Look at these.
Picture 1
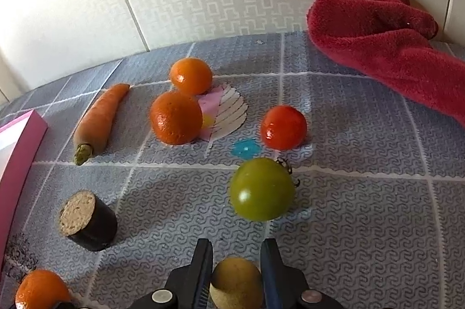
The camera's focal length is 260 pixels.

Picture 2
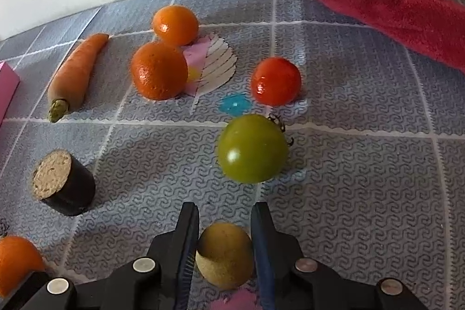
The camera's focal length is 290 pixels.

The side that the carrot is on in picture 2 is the left.
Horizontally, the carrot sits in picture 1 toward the left.
